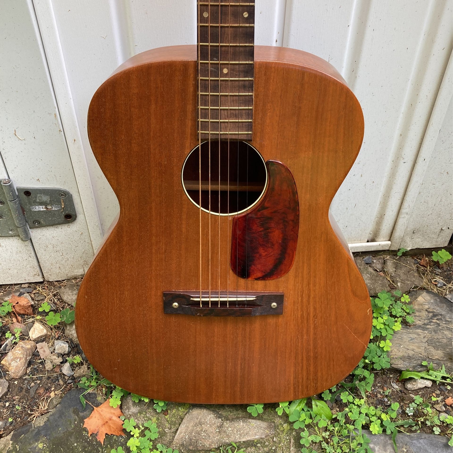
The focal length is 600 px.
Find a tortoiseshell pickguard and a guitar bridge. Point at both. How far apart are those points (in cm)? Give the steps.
Tortoiseshell pickguard: pixel (268, 229), depth ~ 68.5 cm
Guitar bridge: pixel (222, 303), depth ~ 71.4 cm
Gap across the image ~ 10.2 cm
Depth gap = 71.4 - 68.5 = 2.9 cm
Straight-line distance = sqrt(gap across the image**2 + depth gap**2) = sqrt(10.2**2 + 2.9**2) = 10.6 cm
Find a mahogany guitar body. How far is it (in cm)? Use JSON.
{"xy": [173, 238], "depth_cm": 69.5}
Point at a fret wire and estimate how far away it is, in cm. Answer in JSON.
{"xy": [228, 4], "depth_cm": 61.3}
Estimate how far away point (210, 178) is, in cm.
74.1
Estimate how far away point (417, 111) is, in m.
0.858
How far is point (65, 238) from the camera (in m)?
0.928
